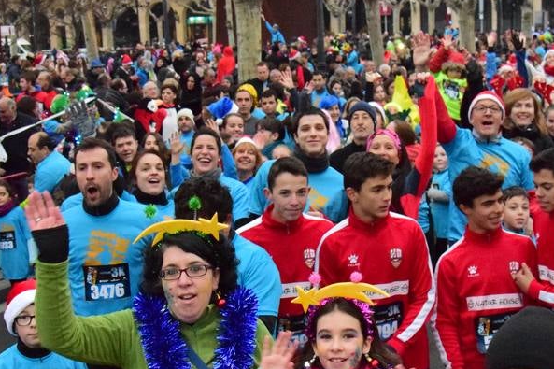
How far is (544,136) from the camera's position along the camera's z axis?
9114 mm

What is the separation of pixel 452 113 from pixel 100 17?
5376 centimetres

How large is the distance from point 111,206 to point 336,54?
20.5 meters

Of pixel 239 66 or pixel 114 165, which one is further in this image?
pixel 239 66

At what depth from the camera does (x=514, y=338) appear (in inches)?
91.7

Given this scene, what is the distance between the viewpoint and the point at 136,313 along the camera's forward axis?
3599 millimetres

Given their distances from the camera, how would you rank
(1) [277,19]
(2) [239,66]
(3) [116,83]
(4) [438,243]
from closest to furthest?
(4) [438,243], (3) [116,83], (2) [239,66], (1) [277,19]

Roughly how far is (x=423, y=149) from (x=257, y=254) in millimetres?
2180

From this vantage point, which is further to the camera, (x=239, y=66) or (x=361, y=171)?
(x=239, y=66)

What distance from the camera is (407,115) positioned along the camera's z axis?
38.4 ft

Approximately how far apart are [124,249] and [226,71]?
16.3m

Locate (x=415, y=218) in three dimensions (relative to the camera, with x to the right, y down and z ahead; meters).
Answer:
(0.85, 0.21, 6.10)

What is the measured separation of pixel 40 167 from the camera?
7.81m

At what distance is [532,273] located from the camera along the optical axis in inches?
199

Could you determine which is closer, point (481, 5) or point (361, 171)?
point (361, 171)

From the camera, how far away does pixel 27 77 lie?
20.2m

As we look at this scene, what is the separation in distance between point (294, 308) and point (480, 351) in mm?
1081

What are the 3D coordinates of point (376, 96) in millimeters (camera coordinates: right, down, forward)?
(1449, -1281, 14593)

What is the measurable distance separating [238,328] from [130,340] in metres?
0.41

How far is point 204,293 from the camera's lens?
354cm

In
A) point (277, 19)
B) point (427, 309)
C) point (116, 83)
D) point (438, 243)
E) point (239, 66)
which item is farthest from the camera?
point (277, 19)

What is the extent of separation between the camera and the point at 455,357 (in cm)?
489

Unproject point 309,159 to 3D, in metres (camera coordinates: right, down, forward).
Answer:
(0.23, -0.18, 7.01)
